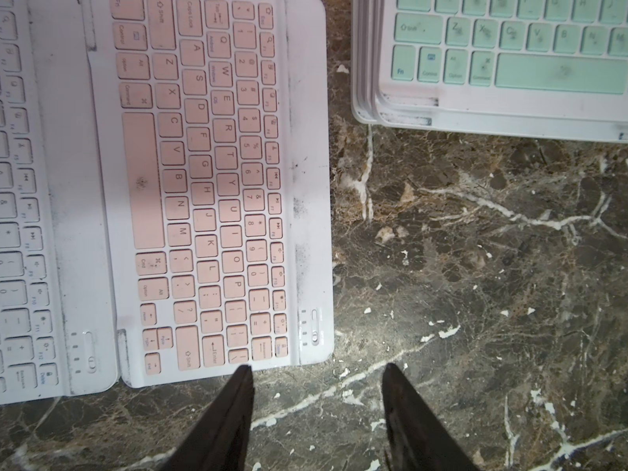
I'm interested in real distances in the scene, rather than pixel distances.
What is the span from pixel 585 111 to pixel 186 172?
283mm

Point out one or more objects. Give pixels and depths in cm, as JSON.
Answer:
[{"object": "pink keypad", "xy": [210, 183], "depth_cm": 18.8}]

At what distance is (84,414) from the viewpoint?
0.192 m

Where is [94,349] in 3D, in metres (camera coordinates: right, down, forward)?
(-0.149, 0.072, 0.182)

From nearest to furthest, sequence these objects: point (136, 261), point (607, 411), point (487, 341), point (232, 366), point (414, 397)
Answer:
1. point (414, 397)
2. point (136, 261)
3. point (232, 366)
4. point (487, 341)
5. point (607, 411)

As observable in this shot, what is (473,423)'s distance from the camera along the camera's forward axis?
249 millimetres

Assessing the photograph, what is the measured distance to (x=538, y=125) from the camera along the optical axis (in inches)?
7.52

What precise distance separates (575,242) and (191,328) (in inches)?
13.59

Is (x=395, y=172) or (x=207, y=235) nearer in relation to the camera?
(x=207, y=235)

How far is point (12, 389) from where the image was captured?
0.177 m

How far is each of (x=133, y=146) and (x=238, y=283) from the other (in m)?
0.112

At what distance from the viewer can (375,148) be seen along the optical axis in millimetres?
206

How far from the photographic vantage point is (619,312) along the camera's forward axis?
0.267 meters

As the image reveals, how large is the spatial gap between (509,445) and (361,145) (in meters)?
0.302

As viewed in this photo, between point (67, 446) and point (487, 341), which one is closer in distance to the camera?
point (67, 446)

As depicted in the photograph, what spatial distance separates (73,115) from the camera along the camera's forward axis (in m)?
0.167

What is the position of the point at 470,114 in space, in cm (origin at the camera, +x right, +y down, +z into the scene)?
(10.6, -7.7, 17.7)

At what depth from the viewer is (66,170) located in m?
0.169
